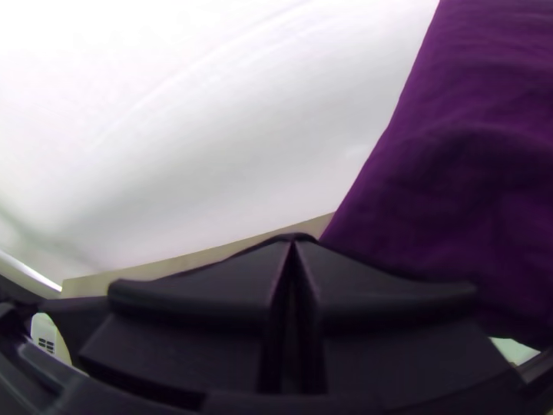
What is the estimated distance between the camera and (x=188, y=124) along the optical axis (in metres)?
0.266

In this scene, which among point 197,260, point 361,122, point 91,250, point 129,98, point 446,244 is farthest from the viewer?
point 91,250

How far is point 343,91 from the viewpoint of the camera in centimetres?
24.8

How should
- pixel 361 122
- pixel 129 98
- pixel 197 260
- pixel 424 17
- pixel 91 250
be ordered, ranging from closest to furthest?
pixel 424 17, pixel 129 98, pixel 361 122, pixel 197 260, pixel 91 250

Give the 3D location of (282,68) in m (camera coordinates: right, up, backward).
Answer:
(0.004, 0.130, -0.222)

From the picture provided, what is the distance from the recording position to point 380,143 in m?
0.095

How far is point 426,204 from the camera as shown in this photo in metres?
0.077

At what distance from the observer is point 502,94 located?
5.9 cm

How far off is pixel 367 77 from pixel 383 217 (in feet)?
0.674

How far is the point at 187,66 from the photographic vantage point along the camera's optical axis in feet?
0.698

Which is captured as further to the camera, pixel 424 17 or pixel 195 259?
pixel 195 259

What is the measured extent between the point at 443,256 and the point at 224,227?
0.343 metres

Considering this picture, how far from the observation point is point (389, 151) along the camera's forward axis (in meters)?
0.088

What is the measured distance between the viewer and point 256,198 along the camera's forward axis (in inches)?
14.50

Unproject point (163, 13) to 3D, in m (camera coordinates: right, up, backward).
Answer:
(-0.104, 0.164, -0.168)

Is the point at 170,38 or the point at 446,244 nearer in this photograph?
the point at 446,244

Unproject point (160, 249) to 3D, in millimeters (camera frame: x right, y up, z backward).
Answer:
(-206, -79, -437)

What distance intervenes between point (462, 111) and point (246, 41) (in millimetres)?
195

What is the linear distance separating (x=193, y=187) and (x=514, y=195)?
34.7 centimetres

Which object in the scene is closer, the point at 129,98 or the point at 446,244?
the point at 446,244

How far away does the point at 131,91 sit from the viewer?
22.7 cm

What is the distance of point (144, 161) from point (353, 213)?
292mm

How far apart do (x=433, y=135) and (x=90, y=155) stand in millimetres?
373
